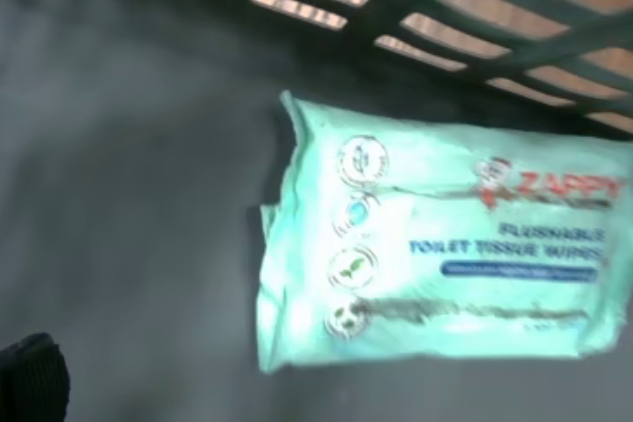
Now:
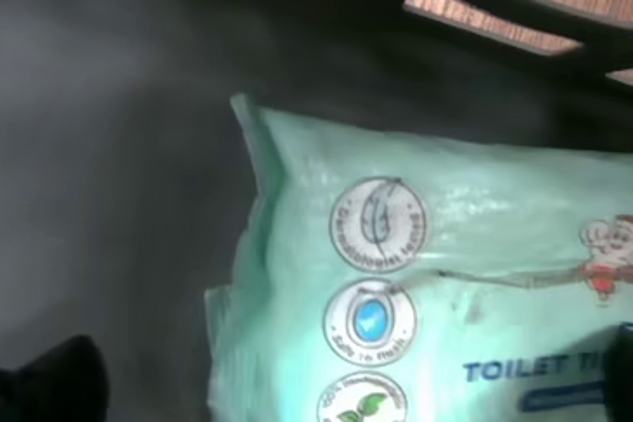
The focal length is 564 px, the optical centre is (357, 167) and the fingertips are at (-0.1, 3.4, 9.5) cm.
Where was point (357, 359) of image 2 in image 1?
[350, 237]
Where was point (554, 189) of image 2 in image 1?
[458, 144]
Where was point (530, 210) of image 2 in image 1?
[445, 155]
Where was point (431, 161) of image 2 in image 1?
[391, 127]
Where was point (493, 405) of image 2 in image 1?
[425, 268]
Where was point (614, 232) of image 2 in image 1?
[491, 167]
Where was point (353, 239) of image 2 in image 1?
[349, 169]
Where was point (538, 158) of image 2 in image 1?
[450, 127]
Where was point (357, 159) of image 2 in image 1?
[350, 125]
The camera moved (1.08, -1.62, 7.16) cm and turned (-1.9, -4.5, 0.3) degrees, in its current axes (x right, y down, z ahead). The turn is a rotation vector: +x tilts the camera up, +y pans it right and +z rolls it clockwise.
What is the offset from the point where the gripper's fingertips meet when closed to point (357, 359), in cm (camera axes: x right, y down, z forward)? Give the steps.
Same point in image 1: (350, 237)
Lens distortion: small
Without the rotation = (350, 237) rotated by (1.9, 4.5, -0.3) degrees = (395, 218)
Shift in y = 218 - 359 = -141 px
Pixels from centre = 218 - 167 = 51 px
Depth = (focal length * move down - pixels from centre * move ahead) / shift = (564 * (-1.62) - 51 * 7.16) / (-141) = (-913.68 - 365.16) / (-141) = -1278.84 / (-141) = 9.1 cm
Right of the camera = (x - centre x) * depth / focal length = (357 - 357) * 9.1 / 564 = 0.0 cm
Down from the camera = (y - centre y) * depth / focal length = (359 - 167) * 9.1 / 564 = 3.1 cm
Offset = (right, down, depth) - fingertips = (0.0, 3.1, 9.1) - (-0.1, 3.4, 9.5) = (0.1, -0.3, -0.4) cm
Between the fingers? yes
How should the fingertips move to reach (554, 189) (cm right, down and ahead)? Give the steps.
Same point in image 1: (458, 144)
Lens distortion: small
Without the rotation = (458, 144) rotated by (1.9, 4.5, -0.3) degrees = (505, 124)
Shift in y = 124 - 189 = -65 px
Pixels from centre = 124 - 167 = -43 px
Depth = (focal length * move down - pixels from centre * move ahead) / shift = (564 * (-1.62) - (-43) * 7.16) / (-65) = (-913.68 - (-307.88)) / (-65) = -605.8 / (-65) = 9.3 cm
Right of the camera = (x - centre x) * depth / focal length = (554 - 357) * 9.3 / 564 = 3.2 cm
Down from the camera = (y - centre y) * depth / focal length = (189 - 167) * 9.3 / 564 = 0.4 cm
Offset = (right, down, depth) - fingertips = (3.2, 0.4, 9.3) - (-0.1, 3.4, 9.5) = (3.3, -3.0, -0.2) cm
Between the fingers? no
